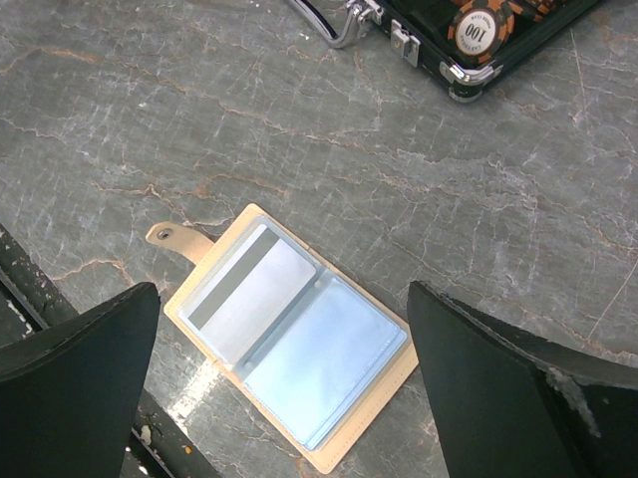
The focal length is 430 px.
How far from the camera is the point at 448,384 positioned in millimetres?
116

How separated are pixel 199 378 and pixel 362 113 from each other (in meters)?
0.225

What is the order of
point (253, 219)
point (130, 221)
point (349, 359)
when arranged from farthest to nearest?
point (130, 221)
point (253, 219)
point (349, 359)

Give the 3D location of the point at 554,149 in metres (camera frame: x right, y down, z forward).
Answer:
(0.153, -0.058, 0.293)

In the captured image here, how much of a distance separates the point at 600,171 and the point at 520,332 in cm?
23.5

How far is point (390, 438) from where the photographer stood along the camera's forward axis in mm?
264

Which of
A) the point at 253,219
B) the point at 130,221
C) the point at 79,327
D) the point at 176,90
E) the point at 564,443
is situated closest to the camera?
the point at 564,443

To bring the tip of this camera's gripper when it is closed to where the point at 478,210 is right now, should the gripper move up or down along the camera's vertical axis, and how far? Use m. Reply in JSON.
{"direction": "up", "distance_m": 0.036}

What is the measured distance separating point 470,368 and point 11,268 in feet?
1.272

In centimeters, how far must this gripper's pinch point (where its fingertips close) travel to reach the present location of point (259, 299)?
14.6

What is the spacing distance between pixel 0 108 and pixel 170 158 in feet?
0.671

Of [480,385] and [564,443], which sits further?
[480,385]

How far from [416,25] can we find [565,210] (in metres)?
0.154

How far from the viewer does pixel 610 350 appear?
0.257 metres

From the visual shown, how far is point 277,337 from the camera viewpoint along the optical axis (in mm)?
283

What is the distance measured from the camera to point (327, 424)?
26.3 cm

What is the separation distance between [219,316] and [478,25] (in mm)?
260

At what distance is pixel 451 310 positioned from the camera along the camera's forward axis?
0.115 m

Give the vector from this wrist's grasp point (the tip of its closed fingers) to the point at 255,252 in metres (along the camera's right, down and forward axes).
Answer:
(-0.032, -0.008, 0.151)

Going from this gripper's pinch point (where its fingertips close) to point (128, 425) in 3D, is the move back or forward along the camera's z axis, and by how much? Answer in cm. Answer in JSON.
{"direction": "back", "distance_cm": 3.3}

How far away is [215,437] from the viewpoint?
28.0 cm

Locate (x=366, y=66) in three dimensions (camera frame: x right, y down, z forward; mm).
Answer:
(36, -133, 333)

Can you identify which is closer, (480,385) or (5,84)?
(480,385)

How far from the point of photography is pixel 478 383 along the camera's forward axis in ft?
0.320

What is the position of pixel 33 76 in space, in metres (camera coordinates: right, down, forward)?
(-0.277, -0.158, 0.395)

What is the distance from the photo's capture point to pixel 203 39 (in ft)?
1.210
